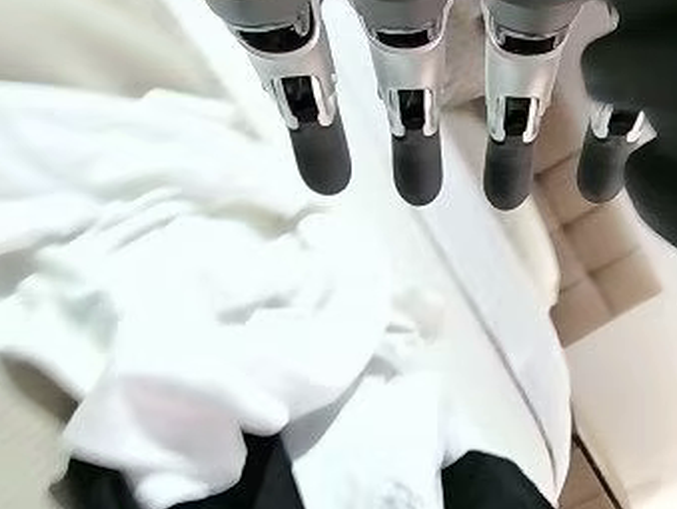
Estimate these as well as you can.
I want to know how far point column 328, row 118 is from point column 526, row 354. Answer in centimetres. About 80.0 centimeters.
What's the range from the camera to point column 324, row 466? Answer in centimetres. About 28.3 centimeters.
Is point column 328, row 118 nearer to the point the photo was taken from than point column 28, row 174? Yes.
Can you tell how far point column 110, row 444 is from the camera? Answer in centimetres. About 22.8 centimeters.
